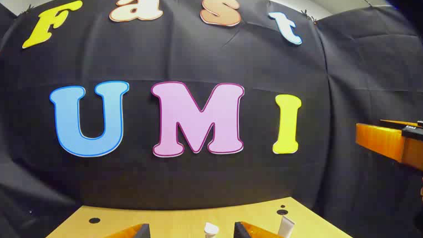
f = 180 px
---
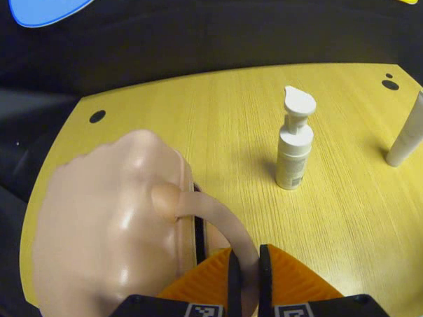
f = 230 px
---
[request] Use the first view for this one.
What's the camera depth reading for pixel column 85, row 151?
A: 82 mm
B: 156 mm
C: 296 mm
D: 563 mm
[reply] D
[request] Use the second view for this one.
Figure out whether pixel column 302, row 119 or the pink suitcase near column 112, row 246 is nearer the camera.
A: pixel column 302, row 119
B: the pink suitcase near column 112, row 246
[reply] B
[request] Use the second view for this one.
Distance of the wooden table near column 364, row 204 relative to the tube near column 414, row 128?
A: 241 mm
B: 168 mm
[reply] B
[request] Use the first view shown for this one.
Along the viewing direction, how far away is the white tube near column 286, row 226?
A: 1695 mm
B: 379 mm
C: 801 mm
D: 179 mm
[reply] B
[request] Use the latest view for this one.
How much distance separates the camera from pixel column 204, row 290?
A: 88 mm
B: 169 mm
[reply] A
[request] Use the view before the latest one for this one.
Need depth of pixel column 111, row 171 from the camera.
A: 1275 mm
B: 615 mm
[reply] B
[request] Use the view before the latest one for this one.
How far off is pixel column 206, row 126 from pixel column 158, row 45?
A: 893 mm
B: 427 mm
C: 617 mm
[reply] B
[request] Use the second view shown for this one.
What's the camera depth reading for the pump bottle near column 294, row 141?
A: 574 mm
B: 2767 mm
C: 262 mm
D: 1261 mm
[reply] C
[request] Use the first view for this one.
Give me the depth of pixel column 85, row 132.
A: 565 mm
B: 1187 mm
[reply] A
